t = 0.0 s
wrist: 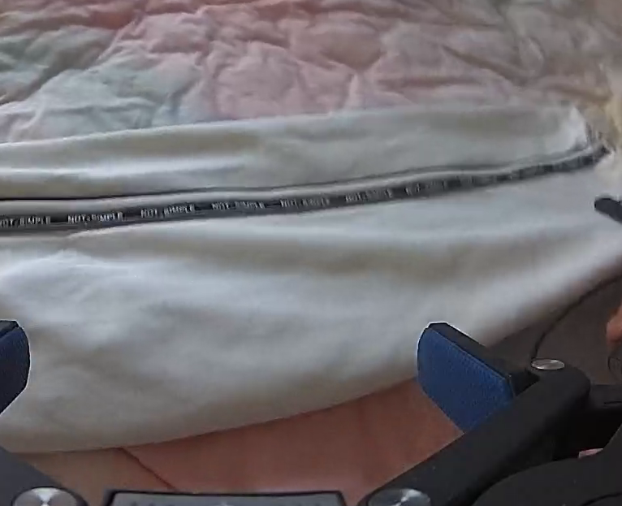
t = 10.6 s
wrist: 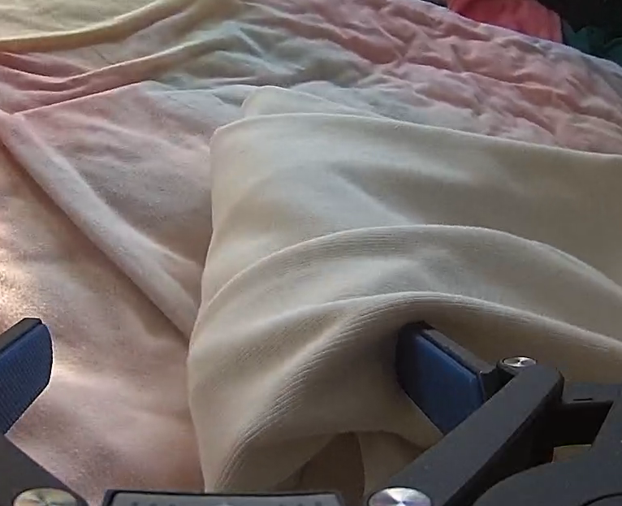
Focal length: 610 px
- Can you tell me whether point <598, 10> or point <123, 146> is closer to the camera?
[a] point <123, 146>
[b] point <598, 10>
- a
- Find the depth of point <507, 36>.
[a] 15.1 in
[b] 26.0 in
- b
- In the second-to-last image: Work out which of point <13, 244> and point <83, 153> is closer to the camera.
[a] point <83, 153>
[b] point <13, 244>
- b
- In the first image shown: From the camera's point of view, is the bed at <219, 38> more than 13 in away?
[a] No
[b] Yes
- b
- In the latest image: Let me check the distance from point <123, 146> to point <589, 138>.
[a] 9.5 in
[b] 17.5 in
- b
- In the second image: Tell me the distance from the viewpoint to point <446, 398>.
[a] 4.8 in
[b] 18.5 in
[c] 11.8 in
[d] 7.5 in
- a
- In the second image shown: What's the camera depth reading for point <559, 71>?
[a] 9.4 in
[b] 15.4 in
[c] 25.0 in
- c
